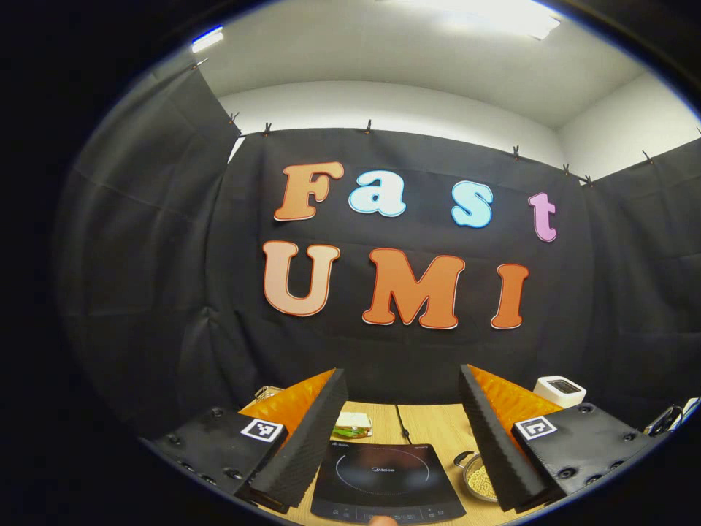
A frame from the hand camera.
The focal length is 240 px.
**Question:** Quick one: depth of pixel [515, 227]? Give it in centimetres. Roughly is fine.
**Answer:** It's roughly 80 centimetres from the lens.

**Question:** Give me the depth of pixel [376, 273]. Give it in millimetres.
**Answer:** 827 millimetres or so.

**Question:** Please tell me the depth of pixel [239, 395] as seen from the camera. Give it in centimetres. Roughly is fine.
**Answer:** 79 centimetres from the camera.

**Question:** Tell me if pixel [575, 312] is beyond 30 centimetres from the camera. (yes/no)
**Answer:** Yes

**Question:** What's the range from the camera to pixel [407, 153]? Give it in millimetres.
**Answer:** Depth: 926 millimetres.

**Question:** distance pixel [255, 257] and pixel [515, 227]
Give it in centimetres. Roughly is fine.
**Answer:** ~111 centimetres

